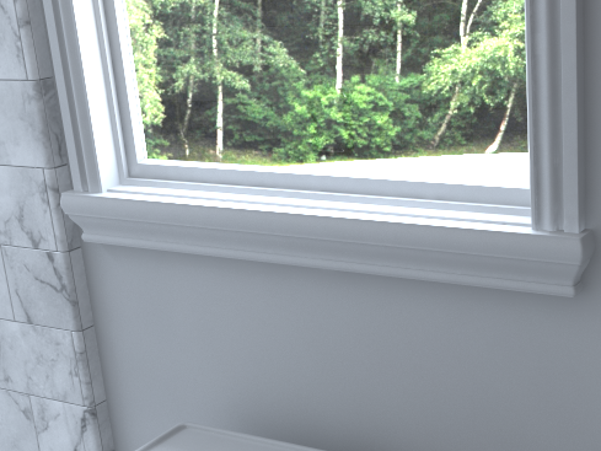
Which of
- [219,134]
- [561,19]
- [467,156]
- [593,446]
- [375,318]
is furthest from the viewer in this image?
[219,134]

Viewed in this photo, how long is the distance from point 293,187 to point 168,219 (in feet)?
0.76

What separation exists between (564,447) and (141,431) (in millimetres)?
910

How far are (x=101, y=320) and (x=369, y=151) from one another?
463 inches

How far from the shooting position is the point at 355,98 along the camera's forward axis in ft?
45.2

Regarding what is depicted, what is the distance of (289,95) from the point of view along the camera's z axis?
13873mm

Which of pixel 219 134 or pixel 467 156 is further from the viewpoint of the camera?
pixel 219 134

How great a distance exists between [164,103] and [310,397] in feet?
40.5

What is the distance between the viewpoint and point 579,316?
1.58 metres

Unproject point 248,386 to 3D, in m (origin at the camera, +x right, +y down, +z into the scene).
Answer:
(-0.09, 0.29, 2.00)

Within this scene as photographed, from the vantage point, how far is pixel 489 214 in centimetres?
164

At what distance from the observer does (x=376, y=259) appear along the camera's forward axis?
1.72 meters

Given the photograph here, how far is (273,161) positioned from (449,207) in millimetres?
12326

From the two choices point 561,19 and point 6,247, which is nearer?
point 561,19

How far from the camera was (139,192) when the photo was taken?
6.56 ft

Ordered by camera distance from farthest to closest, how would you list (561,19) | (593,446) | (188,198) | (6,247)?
(6,247) → (188,198) → (593,446) → (561,19)

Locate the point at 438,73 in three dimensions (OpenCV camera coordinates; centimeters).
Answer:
(171, -189, 1356)

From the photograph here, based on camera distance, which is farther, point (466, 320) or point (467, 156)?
point (467, 156)

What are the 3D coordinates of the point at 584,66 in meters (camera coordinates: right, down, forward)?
(0.39, -0.22, 1.48)

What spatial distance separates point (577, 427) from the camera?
163cm

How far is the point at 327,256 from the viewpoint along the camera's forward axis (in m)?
1.78

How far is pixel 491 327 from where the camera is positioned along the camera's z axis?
1.67 meters

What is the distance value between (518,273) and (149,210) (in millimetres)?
693
